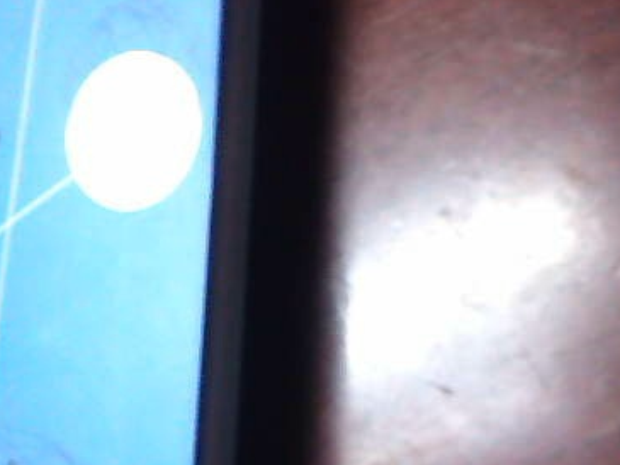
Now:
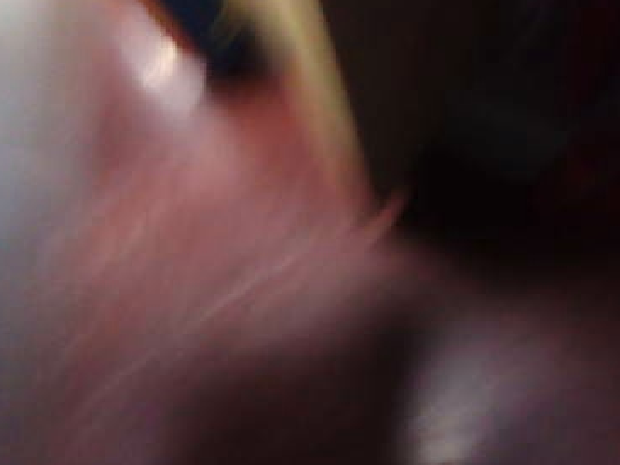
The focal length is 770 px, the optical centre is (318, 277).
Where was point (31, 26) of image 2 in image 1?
out of view
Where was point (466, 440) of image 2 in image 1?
[587, 208]
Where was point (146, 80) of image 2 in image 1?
out of view
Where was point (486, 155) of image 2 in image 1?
out of view
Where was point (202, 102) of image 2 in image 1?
out of view
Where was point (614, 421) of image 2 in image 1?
out of view
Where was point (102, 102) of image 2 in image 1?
out of view
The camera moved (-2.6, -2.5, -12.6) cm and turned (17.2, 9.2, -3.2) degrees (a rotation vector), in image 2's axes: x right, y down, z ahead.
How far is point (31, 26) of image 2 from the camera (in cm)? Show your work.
Match in image 1: out of view, so can't triangulate
Estimated depth ≈ 36.1 cm
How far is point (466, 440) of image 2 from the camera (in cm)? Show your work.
Match in image 1: (587, 208)
Lens distortion: small
Without the rotation = (587, 208) rotated by (-17.2, -9.2, 3.2) degrees = (455, 452)
Parallax in y = 452 - 440 = 12 px
Pixels from centre = 452 - 277 = 175 px
Depth = (focal length × move down - pixels from centre × move ahead) / parallax = (770 × (-2.5) - 175 × (-12.6)) / 12 = (-1925 - (-2205)) / 12 = 280 / 12 = 23.3 cm
